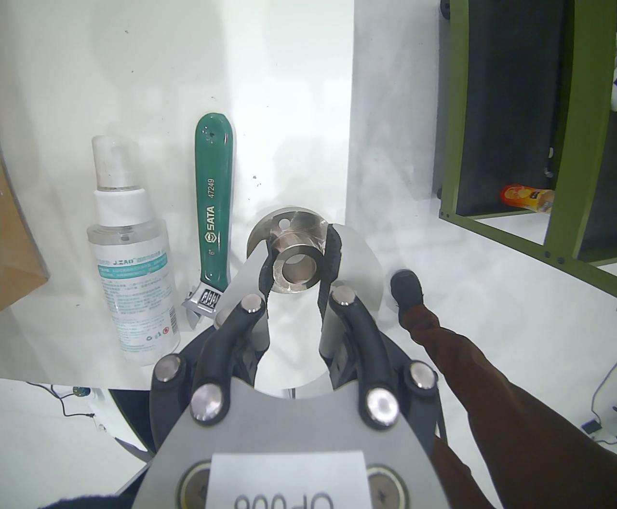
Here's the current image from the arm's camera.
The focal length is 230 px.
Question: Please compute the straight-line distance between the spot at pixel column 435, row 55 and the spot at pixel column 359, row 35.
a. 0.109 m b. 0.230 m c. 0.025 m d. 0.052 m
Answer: b

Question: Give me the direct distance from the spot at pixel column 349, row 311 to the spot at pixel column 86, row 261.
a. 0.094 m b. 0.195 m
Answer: b

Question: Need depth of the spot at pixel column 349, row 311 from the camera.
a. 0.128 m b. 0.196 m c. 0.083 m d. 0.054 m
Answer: c

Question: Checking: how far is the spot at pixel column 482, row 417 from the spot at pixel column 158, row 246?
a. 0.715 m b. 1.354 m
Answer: a

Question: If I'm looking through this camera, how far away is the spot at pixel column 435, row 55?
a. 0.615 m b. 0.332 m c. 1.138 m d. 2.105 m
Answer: a

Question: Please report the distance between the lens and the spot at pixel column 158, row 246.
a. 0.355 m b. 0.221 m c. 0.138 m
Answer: c

